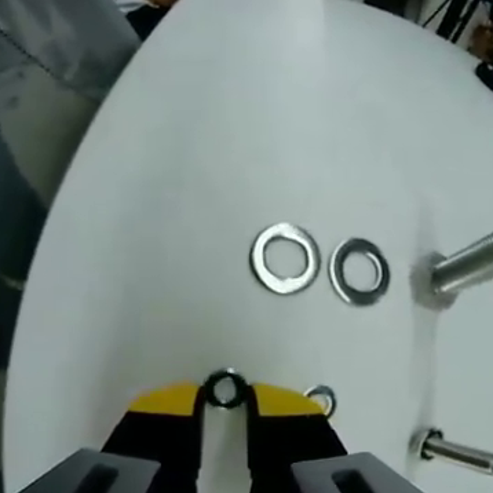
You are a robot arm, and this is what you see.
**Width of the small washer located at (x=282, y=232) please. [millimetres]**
34 millimeters

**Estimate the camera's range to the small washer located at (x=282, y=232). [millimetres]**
144 millimeters

